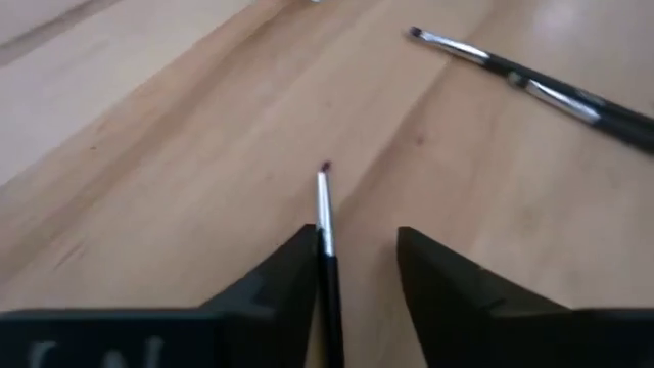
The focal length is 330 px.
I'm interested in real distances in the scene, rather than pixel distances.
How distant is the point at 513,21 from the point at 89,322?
0.624 feet

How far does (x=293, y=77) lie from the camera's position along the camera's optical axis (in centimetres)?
12.7

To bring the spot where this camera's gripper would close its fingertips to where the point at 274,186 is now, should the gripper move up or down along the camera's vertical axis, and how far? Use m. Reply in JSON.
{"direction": "up", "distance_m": 0.019}

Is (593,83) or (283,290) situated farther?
(593,83)

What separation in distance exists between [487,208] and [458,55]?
0.070 meters

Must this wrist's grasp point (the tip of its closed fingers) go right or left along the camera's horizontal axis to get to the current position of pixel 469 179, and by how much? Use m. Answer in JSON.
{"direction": "right", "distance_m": 0.040}

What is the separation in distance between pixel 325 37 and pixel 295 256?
0.318 ft

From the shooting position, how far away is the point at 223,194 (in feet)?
0.345

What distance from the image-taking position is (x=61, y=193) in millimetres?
99

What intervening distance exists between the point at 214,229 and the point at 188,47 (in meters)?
0.075

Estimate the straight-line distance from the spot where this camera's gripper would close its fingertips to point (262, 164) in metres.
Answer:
0.042

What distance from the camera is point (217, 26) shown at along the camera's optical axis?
133 millimetres

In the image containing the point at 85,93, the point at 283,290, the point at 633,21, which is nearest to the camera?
the point at 283,290

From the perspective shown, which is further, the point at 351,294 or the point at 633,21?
the point at 633,21

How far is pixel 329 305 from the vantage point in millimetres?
96

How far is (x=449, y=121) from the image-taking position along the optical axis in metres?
0.127

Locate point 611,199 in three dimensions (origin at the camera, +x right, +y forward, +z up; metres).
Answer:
(0.105, 0.122, -0.005)

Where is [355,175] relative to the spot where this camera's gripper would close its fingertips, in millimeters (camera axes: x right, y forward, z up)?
(-1, 3, 23)

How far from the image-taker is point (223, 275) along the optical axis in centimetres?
9.7

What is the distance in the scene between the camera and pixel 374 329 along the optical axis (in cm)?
9.5

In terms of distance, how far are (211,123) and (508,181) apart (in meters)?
0.109

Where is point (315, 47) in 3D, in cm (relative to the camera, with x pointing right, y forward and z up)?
(-0.6, 13.4, 5.7)

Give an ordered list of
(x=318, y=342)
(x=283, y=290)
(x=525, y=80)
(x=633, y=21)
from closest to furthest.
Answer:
(x=283, y=290)
(x=318, y=342)
(x=525, y=80)
(x=633, y=21)

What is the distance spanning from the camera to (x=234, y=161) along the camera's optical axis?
0.362 ft

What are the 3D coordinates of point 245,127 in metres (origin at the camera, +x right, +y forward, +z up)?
(-0.029, 0.116, 0.021)

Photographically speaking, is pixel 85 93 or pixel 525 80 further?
pixel 525 80
